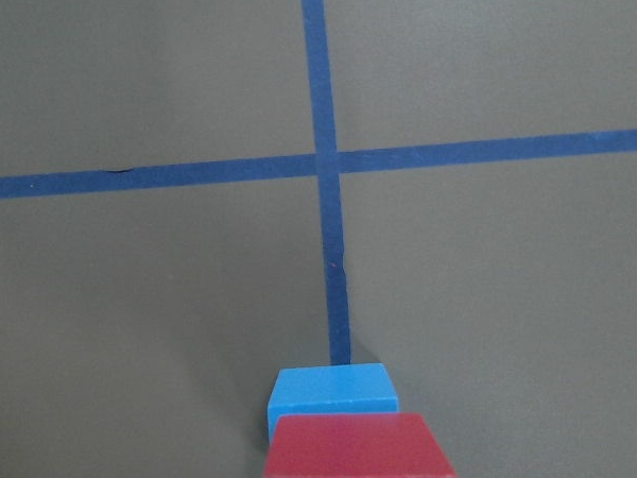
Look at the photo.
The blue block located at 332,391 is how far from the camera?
18.9 cm.
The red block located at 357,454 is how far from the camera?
13.7 cm.
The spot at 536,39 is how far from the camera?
22.3 cm.
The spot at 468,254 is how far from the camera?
22.5 cm.
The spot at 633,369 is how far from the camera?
22.5 cm.
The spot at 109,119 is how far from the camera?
22.6 cm.
